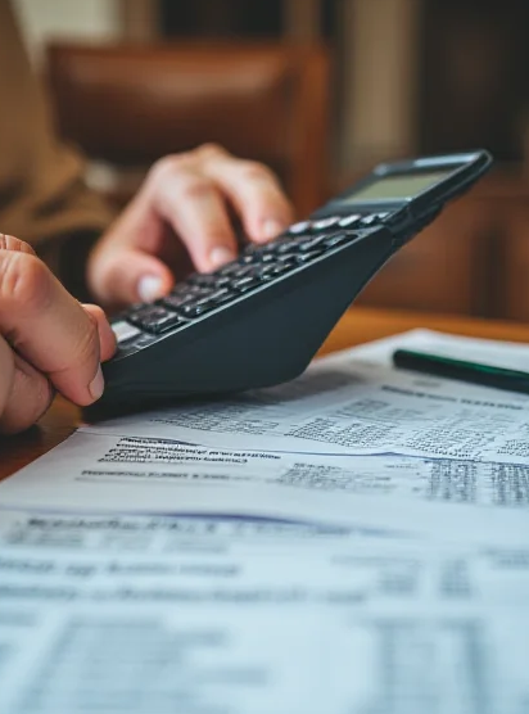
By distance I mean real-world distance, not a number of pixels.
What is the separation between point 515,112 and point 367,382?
182 cm

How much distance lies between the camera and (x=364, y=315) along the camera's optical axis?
696mm

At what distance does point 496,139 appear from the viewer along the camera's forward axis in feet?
7.06

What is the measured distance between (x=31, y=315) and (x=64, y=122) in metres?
0.97

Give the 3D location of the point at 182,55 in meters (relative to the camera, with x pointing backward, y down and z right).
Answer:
(-1.20, -0.38, -0.10)

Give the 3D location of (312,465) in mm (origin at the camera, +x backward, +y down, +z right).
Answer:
(-315, 37, 16)

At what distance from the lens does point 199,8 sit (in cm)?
230

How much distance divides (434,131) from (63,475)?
77.8 inches

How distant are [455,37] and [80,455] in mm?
1990

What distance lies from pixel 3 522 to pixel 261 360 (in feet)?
0.53

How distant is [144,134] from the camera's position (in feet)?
3.93

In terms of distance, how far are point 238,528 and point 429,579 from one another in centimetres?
6

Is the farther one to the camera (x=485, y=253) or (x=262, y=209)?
(x=485, y=253)

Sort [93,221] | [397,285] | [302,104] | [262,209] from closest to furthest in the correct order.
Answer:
[262,209]
[93,221]
[302,104]
[397,285]

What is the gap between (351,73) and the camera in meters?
2.08

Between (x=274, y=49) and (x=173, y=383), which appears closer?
(x=173, y=383)

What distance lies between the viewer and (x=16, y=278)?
30 centimetres

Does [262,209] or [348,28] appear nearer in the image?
[262,209]

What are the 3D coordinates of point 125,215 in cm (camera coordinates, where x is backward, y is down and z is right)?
(-69, -10, -10)

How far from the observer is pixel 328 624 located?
0.20 m

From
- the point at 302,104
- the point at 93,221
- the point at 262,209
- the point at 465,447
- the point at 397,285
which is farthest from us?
the point at 397,285

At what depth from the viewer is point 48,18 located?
2.44m

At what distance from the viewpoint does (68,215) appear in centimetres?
77
